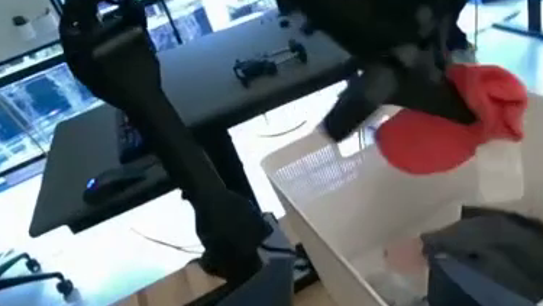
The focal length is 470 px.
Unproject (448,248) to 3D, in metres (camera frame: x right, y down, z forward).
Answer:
(0.206, 0.110, 0.520)

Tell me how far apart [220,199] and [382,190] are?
22.7 centimetres

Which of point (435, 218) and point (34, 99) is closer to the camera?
point (435, 218)

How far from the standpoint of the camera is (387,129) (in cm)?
38.5

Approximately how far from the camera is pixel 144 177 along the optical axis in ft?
3.228

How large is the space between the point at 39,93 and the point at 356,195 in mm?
2940

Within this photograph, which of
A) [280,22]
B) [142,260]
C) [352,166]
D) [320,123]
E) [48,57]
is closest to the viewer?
[320,123]

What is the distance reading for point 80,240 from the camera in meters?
2.747

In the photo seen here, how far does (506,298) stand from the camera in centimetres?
7.8

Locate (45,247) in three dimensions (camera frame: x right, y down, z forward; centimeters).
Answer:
(-127.3, 54.1, 279.0)

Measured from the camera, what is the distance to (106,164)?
3.618ft

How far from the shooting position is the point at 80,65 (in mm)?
505

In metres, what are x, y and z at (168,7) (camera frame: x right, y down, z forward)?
(-0.612, -0.876, 3.049)

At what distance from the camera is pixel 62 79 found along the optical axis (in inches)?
122.65

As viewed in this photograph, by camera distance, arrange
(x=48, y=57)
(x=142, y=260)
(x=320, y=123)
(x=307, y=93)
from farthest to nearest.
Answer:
(x=48, y=57) → (x=142, y=260) → (x=307, y=93) → (x=320, y=123)

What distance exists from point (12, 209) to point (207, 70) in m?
2.657

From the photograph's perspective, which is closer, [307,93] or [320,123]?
[320,123]

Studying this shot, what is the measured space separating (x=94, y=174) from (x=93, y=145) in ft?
0.555

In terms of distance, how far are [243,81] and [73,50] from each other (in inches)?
21.75

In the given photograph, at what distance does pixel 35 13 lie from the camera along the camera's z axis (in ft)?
9.175

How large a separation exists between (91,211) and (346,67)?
0.584 meters

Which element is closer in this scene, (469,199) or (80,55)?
(80,55)

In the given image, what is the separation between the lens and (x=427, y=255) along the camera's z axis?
0.540 metres
